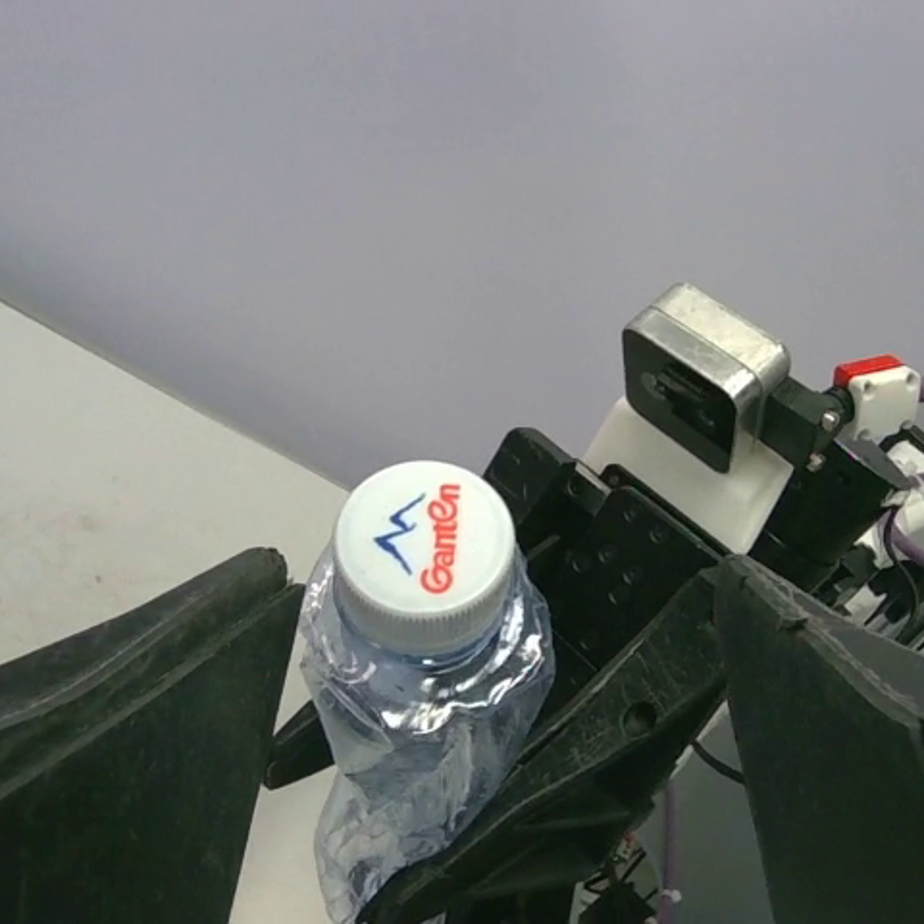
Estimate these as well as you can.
Does the cap near (426, 524) lie to the left of the claw here? Return a boolean.
Answer: True
Is the robot hand farther left than the bottle? Return a boolean.
Answer: False
